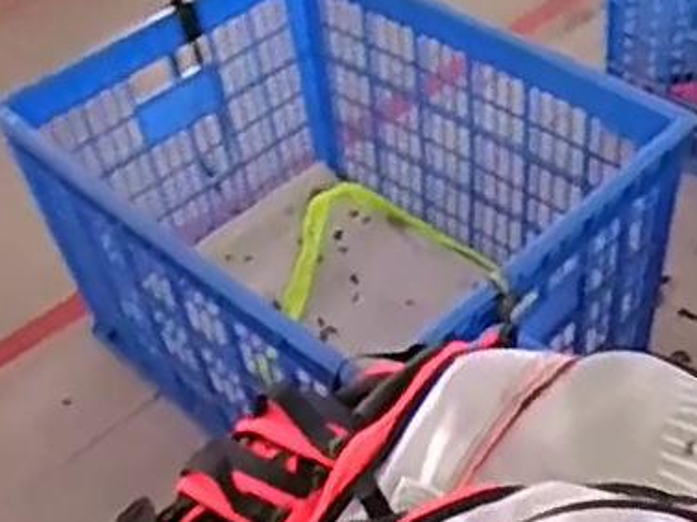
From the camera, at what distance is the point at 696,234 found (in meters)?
1.748

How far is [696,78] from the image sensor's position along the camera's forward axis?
1.896m

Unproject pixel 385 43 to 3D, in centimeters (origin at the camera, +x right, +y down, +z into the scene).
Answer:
(6.2, -35.7, 173.7)

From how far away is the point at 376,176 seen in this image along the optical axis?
6.440 feet

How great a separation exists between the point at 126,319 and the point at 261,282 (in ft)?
0.935

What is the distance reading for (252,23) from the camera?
1.746 meters

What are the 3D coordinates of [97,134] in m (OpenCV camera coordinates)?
(-0.383, -0.193, 1.638)

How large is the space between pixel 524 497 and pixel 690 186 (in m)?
1.201

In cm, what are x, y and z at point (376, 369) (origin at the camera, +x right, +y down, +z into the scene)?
(2.8, 10.8, 103.8)

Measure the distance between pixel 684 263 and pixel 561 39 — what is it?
86.4cm

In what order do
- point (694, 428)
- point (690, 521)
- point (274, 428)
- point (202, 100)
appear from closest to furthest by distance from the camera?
point (690, 521), point (694, 428), point (274, 428), point (202, 100)

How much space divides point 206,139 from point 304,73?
21.7 centimetres

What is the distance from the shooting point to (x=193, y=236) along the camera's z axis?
1.874 metres

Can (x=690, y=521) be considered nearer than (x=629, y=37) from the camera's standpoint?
Yes

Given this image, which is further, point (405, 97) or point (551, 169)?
point (405, 97)

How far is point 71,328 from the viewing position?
1830 millimetres

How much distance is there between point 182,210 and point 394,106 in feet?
1.346

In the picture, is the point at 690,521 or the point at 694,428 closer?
the point at 690,521

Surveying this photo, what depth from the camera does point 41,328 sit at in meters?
1.878

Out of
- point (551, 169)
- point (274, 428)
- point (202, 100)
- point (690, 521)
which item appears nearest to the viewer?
point (690, 521)

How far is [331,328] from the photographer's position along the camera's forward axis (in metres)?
1.757

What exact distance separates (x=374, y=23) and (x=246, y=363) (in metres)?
0.650

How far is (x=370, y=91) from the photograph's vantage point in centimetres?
186.2
